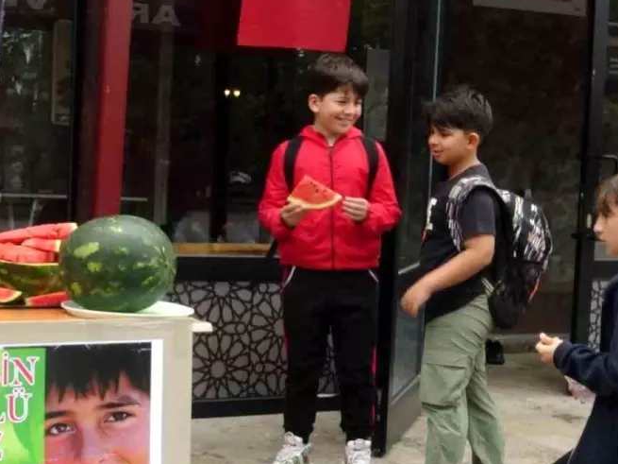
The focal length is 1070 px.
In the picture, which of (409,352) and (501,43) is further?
(501,43)

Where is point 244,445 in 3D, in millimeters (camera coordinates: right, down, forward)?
(-324, 1075, 5397)

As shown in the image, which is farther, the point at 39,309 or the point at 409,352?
the point at 409,352

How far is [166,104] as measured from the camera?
6.04 m

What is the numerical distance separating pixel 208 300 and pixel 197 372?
401 millimetres

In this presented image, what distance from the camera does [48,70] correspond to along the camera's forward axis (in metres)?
5.59

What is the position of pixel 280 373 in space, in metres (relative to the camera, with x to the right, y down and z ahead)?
(-0.16, 0.81, 6.15)

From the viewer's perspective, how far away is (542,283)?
9776 mm

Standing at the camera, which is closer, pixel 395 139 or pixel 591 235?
pixel 395 139

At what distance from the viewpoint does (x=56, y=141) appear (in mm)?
5651

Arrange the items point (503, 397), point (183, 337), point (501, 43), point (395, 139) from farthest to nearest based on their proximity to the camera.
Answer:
point (501, 43)
point (503, 397)
point (395, 139)
point (183, 337)

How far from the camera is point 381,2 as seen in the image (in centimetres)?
648

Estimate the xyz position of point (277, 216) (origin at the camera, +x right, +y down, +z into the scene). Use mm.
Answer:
(-135, -65, 4623)

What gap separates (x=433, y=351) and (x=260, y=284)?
6.40 ft

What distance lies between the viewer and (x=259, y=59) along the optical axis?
20.2 feet

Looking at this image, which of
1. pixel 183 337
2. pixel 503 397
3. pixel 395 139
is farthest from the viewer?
pixel 503 397

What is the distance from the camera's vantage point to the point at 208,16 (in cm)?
608

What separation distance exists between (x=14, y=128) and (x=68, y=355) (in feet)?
8.78

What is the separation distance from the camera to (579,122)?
9821 millimetres

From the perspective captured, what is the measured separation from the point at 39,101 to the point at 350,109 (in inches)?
74.9

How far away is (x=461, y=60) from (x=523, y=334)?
7.93 feet

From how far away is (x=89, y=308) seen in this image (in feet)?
10.7

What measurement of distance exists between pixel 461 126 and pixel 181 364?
5.06 ft
